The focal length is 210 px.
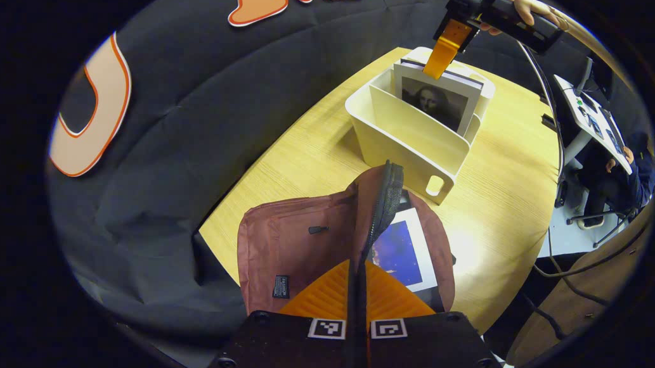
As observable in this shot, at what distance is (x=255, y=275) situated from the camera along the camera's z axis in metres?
0.369

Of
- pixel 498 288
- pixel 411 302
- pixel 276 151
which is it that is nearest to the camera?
pixel 411 302

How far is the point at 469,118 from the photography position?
0.276m

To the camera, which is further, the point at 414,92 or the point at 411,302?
the point at 414,92

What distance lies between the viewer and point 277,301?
0.323 m

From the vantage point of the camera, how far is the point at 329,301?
0.092 metres

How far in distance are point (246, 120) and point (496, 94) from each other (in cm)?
83.9

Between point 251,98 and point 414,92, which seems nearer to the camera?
point 414,92

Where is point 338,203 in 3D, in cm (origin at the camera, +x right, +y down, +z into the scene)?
(2.1, 4.2, 39.6)

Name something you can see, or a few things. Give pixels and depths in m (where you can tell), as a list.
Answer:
- brown schoolbag [288, 242]
- portrait-covered book [437, 101]: 0.304 m
- cream bookshelf [411, 142]
- person [621, 173]
- wooden table [300, 161]: 0.546 m
- blue-covered book [399, 253]

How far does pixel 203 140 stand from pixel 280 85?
234mm

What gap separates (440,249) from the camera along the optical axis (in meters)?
0.305

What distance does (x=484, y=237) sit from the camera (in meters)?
0.322

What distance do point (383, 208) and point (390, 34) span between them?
0.792 metres

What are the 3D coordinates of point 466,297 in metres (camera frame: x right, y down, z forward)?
(0.270, 0.263, 0.274)

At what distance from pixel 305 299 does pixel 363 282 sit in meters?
0.037

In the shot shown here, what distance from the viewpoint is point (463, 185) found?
0.392 meters

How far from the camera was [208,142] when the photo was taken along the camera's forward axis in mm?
396
